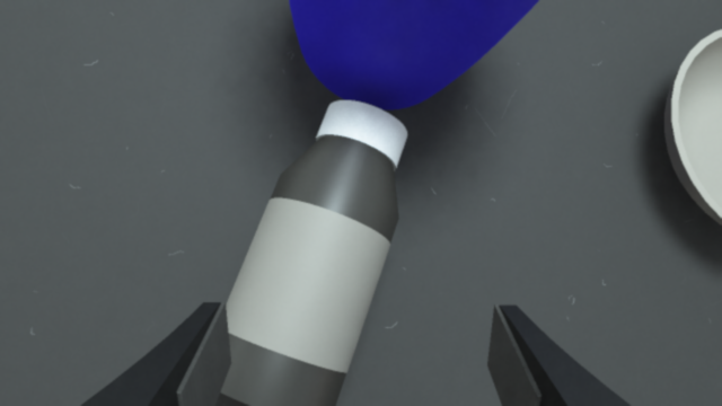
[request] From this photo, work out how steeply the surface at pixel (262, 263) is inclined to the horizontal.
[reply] ~45 degrees
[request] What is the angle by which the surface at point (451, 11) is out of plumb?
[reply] ~1 degree
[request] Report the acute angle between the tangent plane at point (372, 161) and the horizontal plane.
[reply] ~30 degrees
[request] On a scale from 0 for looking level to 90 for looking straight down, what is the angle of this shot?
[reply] ~75 degrees
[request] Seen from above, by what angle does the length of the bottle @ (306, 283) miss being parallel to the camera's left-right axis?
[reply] ~70 degrees
